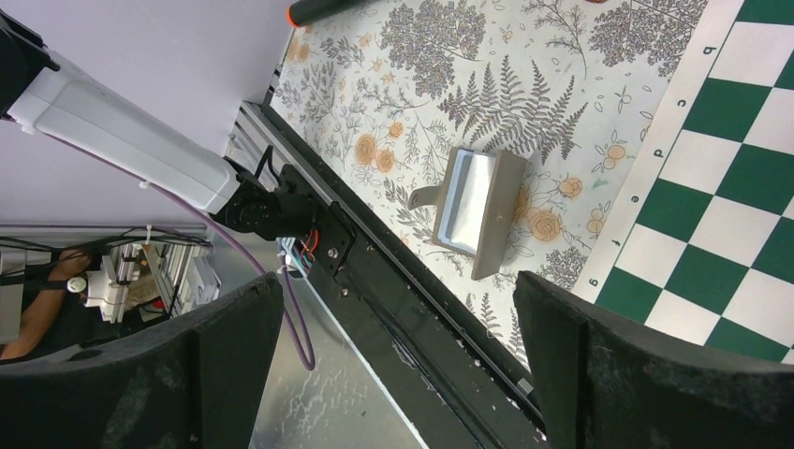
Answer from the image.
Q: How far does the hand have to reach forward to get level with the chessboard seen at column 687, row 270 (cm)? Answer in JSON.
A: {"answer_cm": 7.9}
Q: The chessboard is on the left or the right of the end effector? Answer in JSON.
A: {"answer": "right"}
